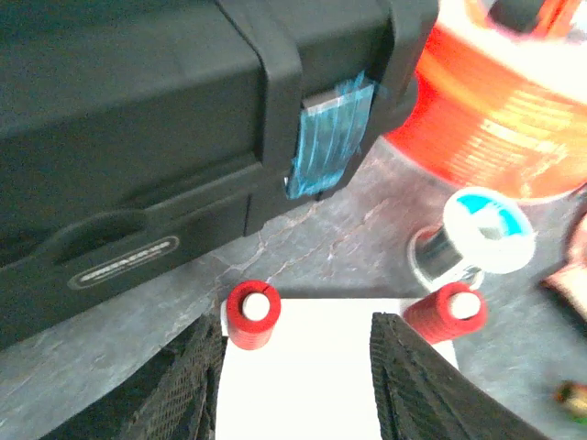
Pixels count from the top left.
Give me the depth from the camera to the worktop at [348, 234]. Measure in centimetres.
Looks like 30 centimetres.
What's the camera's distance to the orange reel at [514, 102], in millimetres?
252 millimetres.
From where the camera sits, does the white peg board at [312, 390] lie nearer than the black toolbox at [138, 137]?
nope
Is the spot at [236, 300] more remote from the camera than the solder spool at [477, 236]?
nope
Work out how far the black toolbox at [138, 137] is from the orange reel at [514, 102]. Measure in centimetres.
About 25 centimetres apart.
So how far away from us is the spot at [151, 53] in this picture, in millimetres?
The depth is 117 millimetres.
